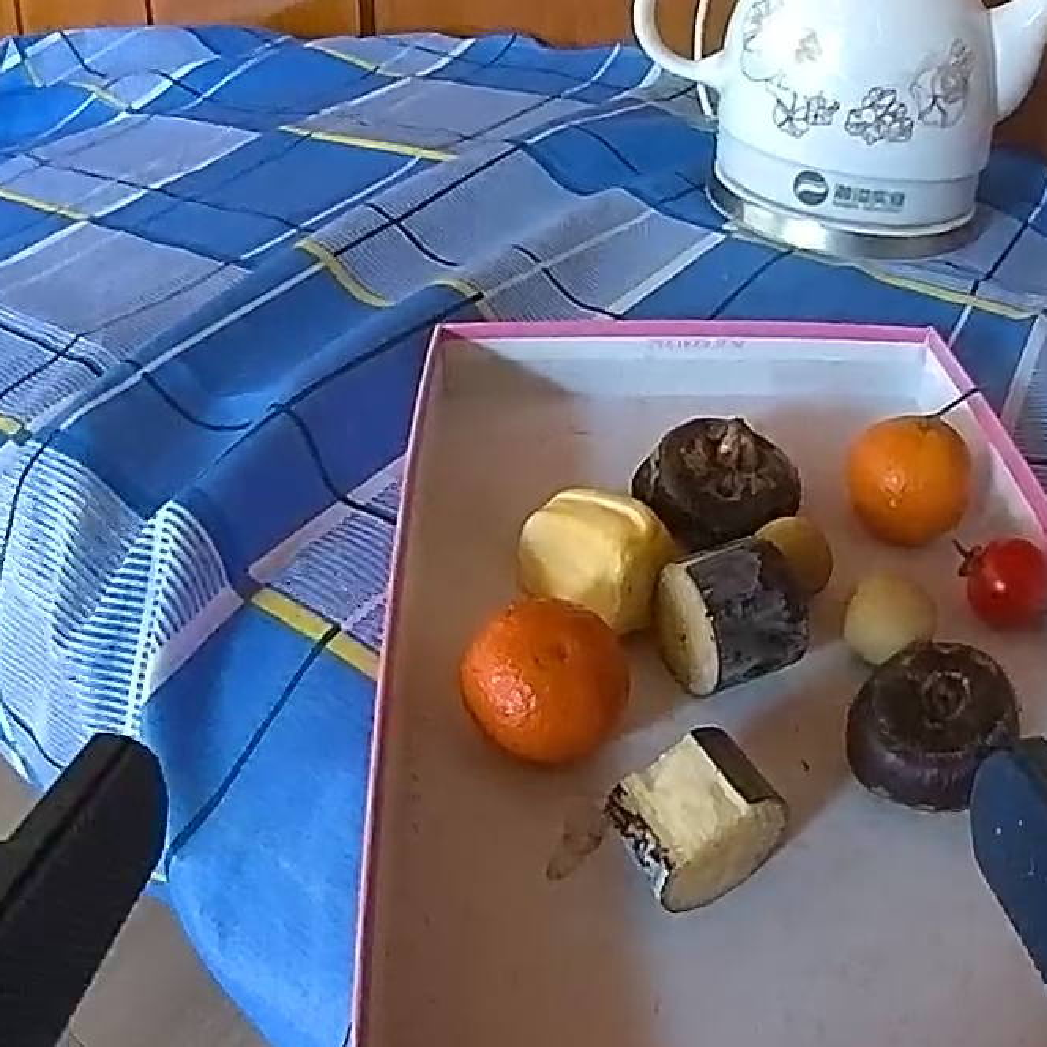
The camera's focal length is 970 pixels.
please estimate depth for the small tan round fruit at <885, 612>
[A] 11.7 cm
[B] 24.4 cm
B
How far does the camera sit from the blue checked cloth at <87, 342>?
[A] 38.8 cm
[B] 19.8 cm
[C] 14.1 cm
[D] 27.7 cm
A
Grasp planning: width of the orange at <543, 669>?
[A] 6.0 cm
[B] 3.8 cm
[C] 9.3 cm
B
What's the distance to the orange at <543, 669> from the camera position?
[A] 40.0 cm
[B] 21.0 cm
B
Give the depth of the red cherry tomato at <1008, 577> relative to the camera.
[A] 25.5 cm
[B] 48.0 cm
A
